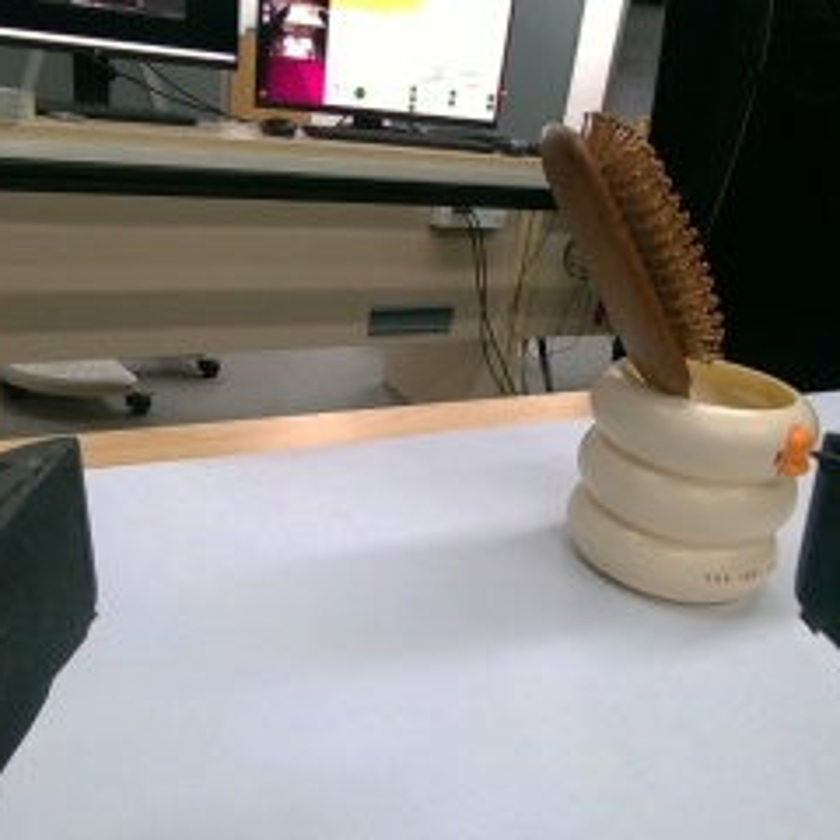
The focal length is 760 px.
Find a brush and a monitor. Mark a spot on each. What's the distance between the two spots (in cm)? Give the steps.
Brush: pixel (610, 183), depth ≈ 30.5 cm
Monitor: pixel (369, 61), depth ≈ 176.3 cm
Difference across the image ≈ 74.6 cm
Depth difference = 176.3 − 30.5 = 145.8 cm
Total distance = √(difference across the image² + depth difference²) = √(74.6² + 145.8²) = 163.8 cm
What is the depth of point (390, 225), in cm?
159.3
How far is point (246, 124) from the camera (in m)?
1.712
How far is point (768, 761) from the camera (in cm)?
27.6
